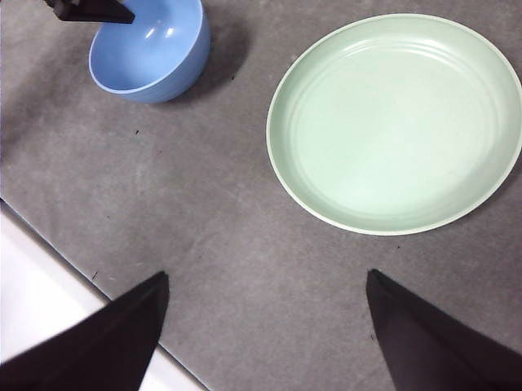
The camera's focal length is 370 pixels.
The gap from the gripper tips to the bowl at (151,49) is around 38.3 cm.
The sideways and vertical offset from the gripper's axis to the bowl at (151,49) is 13.3 cm left and 7.4 cm up.
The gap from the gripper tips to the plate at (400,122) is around 24.6 cm.
